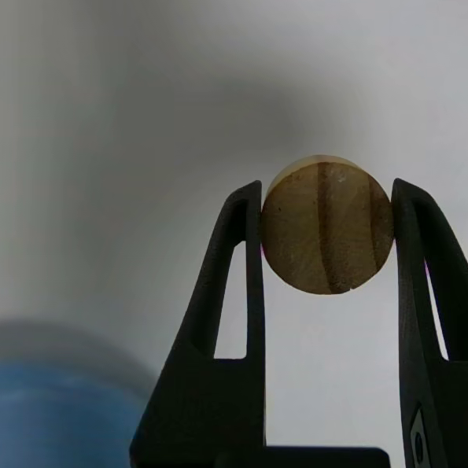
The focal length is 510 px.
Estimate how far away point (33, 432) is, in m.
0.255
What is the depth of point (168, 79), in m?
0.231
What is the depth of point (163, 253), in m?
0.243
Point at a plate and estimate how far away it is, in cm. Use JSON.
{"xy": [0, 424], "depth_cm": 25.4}
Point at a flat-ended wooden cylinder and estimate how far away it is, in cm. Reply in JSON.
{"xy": [326, 225], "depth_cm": 12.3}
